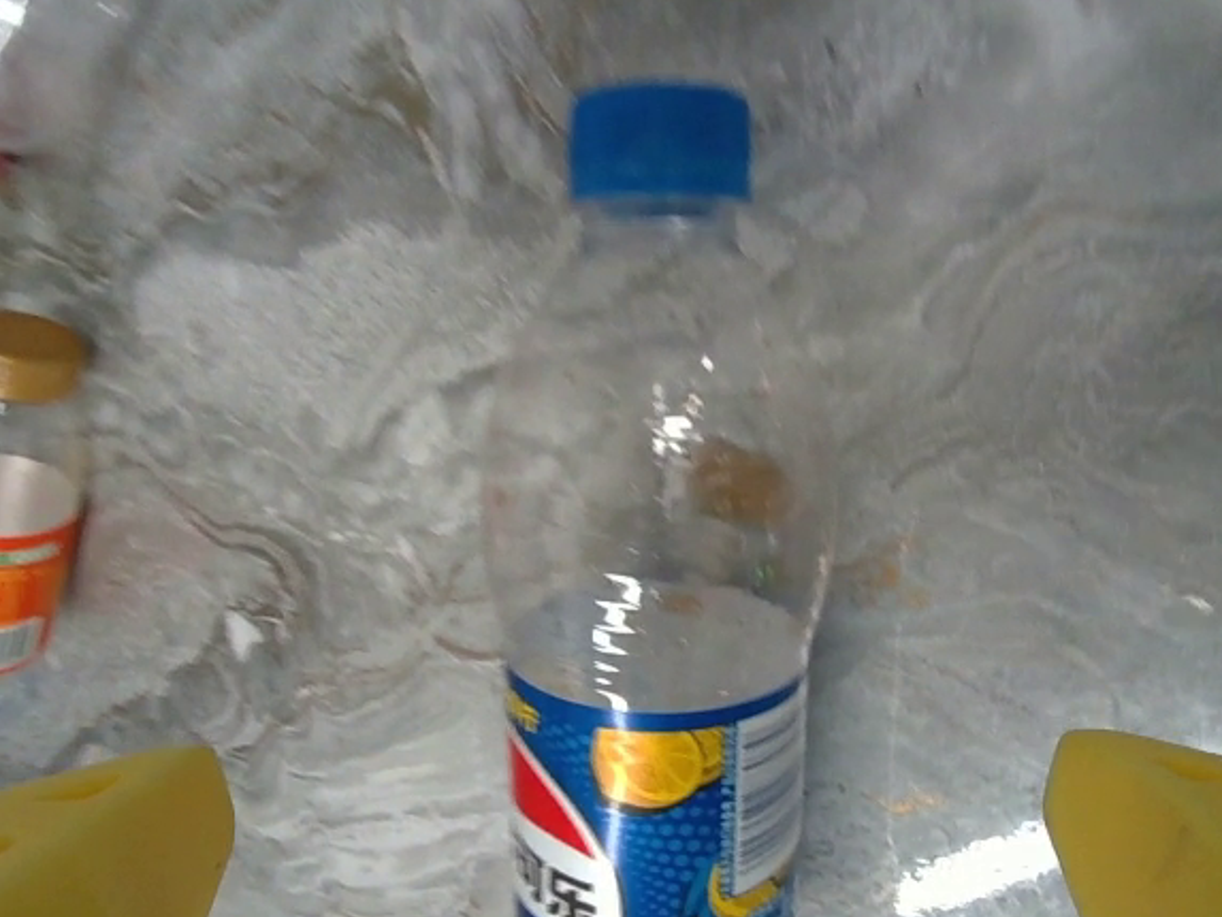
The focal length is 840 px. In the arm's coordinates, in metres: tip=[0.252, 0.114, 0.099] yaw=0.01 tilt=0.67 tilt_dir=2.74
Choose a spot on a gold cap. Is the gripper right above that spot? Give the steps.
Gold cap: at (20, 357)
Spot straight below the gripper: (893, 573)
Error right in the picture ≈ -0.297 m
Error up in the picture ≈ 0.039 m
Picture right, in the arm's axes = (cos(yaw), sin(yaw)) = (cos(0.01), sin(0.01)) = (1.000, 0.010)
Picture up, in the arm's axes = (-sin(yaw), cos(yaw)) = (-0.010, 1.000)
Move = error right × picture right + error up × picture up = -0.297 × (1.000, 0.010) + 0.039 × (-0.010, 1.000) = (-0.297, 0.036) m
Target = tip + move = (0.252, 0.114) + (-0.297, 0.036) = (-0.045, 0.150) m
Length of the move = √((-0.297)² + 0.036²) = 0.299 m
Lined up (within 0.02 m)? 0.299 ≥ 0.02, so no
